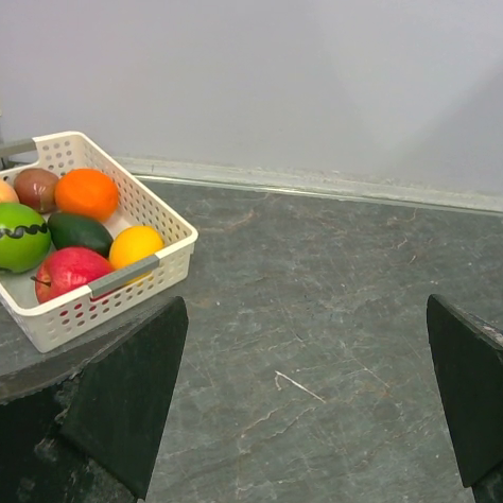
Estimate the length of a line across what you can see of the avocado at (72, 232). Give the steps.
Actual size ≈ 7.9 cm
Opposite edges: (48, 228), (112, 239)
Size in pixels = √((112 - 48)² + (239 - 228)²) = 65 px
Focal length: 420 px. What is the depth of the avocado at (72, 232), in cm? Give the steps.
Distance = focal length · actual size / size in pixels = 420 · 7.9 / 65 = 51.0 cm
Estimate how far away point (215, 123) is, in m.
0.706
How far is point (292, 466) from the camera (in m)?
0.418
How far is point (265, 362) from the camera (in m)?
0.499
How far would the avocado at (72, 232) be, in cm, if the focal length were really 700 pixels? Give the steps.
Distance = focal length · actual size / size in pixels = 700 · 7.9 / 65 = 85.1 cm
